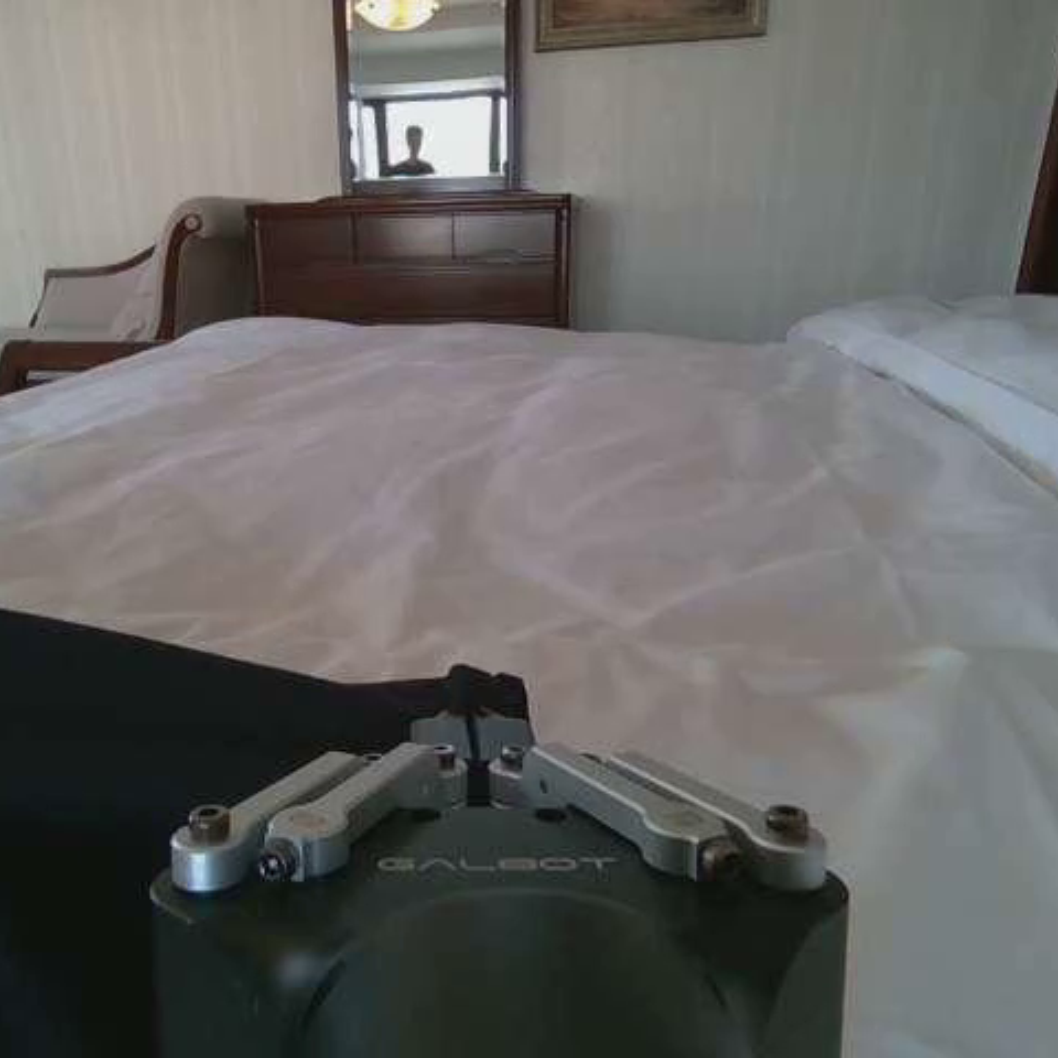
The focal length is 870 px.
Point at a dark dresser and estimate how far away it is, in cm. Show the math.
Pixel: (441, 258)
Edges: (251, 253), (568, 260)
Size in the image = √((568 − 251)² + (260 − 253)²) = 317 px
Actual size ≈ 113.2 cm
Distance from the camera = focal length × actual size / size in the image = 870 × 113.2 / 317 = 310.7 cm
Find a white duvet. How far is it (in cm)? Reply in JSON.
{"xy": [754, 571], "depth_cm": 48.8}
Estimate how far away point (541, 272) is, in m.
2.919
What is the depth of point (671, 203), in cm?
318.1
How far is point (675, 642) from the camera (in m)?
0.410
